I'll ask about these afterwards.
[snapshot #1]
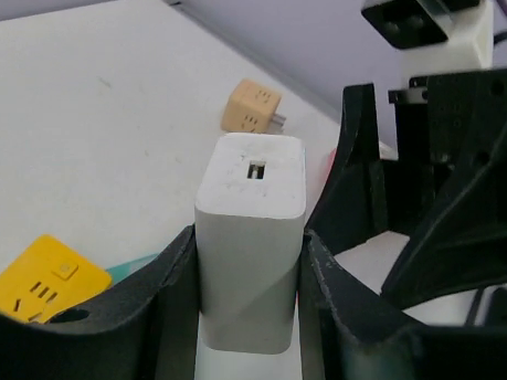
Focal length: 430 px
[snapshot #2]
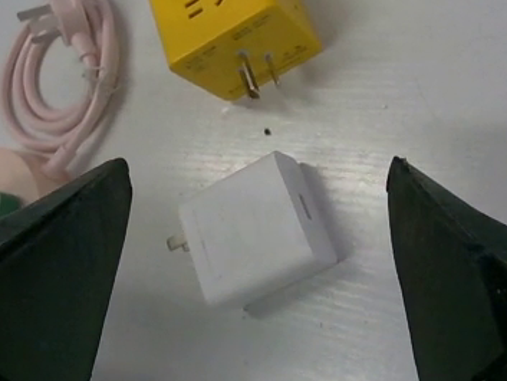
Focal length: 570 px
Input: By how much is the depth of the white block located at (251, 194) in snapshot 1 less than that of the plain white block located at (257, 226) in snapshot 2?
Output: 12.4 cm
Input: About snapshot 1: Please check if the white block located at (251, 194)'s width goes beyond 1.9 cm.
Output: yes
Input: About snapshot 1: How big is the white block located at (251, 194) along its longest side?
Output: approx. 7.3 cm
